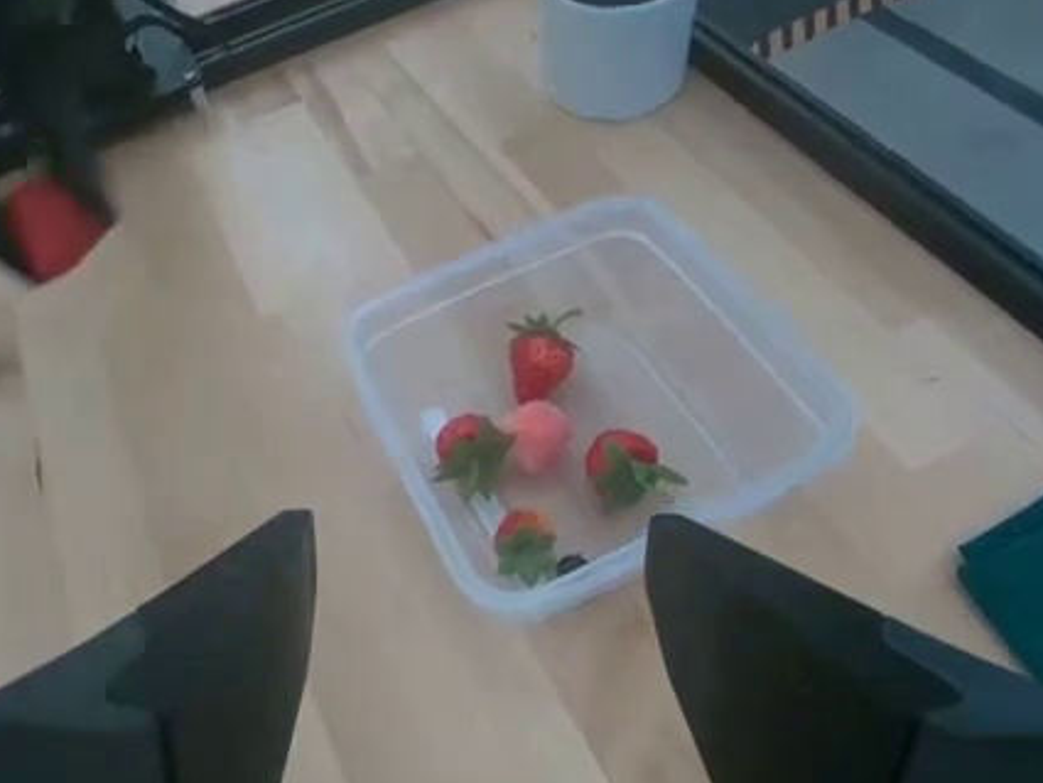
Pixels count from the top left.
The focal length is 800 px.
Looking at the berry and the tupperware, what sits nearer the lens is the berry.
The estimated distance from the tupperware at (604, 391) to the berry at (55, 222) is 10 in.
